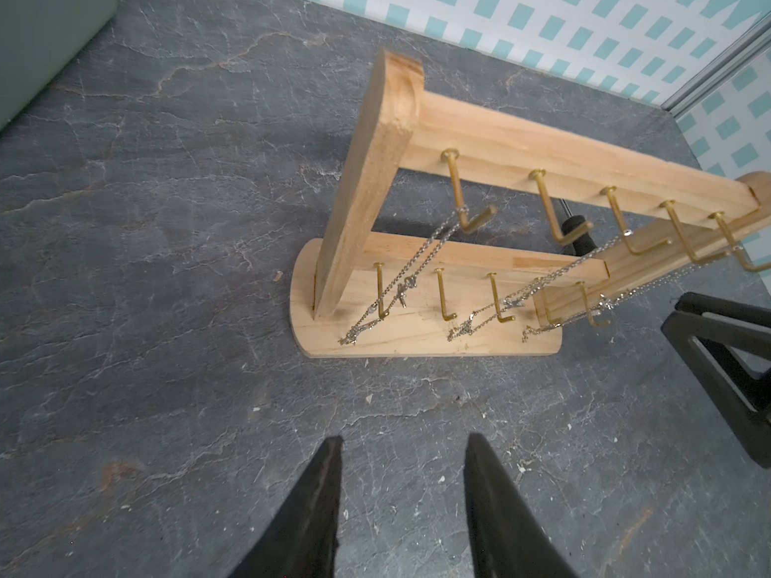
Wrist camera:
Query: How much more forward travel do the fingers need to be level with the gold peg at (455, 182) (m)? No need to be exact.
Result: About 0.07 m, forward only.
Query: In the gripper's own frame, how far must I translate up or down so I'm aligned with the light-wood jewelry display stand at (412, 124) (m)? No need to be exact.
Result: The gripper should go 0.08 m up.
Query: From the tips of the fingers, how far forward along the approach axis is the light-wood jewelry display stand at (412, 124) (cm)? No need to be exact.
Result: That'd be 5 cm.
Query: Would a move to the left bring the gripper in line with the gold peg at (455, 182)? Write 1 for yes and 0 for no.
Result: 0
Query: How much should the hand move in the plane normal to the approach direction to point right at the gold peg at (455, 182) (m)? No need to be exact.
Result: Go 0.02 m right and 0.06 m up.
